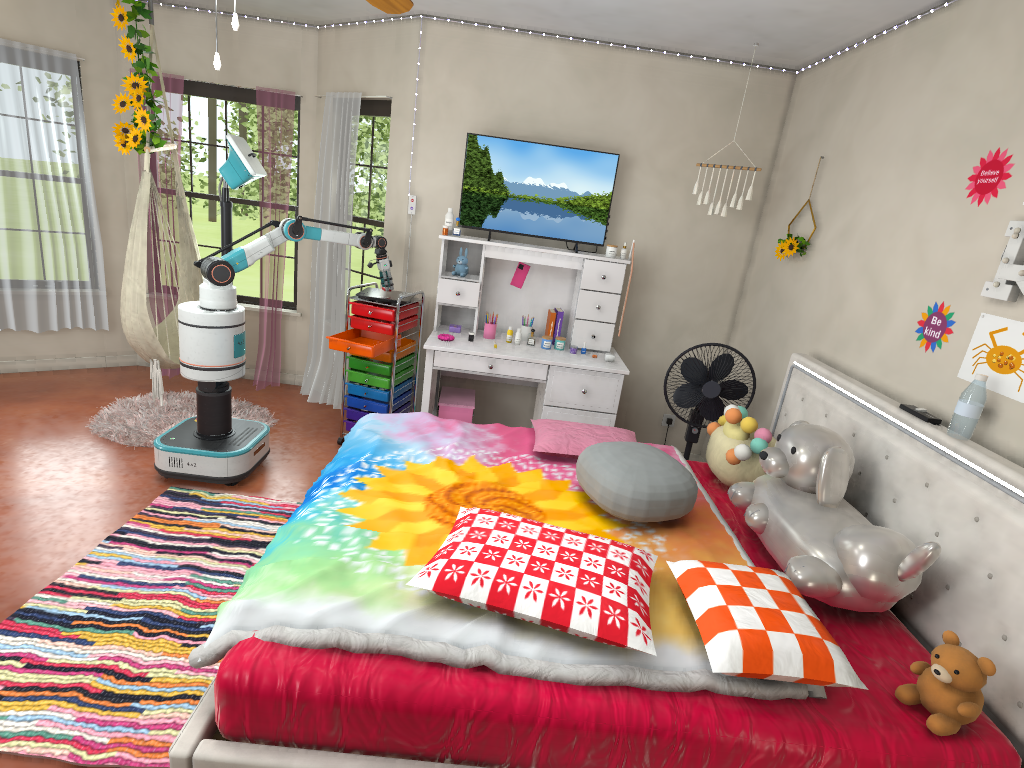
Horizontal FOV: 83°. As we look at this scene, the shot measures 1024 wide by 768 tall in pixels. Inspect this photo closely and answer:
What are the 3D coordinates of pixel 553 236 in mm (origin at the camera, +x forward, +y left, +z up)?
(3345, -242, 858)

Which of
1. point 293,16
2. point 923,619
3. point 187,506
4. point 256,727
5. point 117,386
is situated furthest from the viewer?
point 117,386

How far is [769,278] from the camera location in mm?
3222

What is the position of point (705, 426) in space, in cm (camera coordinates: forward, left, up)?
(301.7, -101.6, -22.3)

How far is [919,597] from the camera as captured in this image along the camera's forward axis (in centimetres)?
173.1

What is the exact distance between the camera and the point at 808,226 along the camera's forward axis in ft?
9.420

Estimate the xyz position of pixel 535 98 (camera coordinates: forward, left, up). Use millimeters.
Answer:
(3244, -133, 1612)

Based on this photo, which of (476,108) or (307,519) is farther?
(476,108)

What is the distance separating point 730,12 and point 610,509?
2.196 metres

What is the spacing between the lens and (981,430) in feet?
5.645

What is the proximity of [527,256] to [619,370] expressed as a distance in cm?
83.6

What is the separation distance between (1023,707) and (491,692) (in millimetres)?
1282

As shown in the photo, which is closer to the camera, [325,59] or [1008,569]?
[1008,569]

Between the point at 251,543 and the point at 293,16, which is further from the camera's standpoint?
the point at 293,16

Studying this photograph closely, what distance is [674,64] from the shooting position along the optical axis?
3.189 metres

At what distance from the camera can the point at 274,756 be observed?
1.272m

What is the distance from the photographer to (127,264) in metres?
3.064

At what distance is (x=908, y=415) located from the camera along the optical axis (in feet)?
6.238

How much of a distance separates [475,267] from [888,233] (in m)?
2.114

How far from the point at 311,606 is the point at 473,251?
2476mm

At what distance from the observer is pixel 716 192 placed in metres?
3.393

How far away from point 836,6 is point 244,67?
3.403m

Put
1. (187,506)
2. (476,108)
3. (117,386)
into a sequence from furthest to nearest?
(117,386) > (476,108) > (187,506)
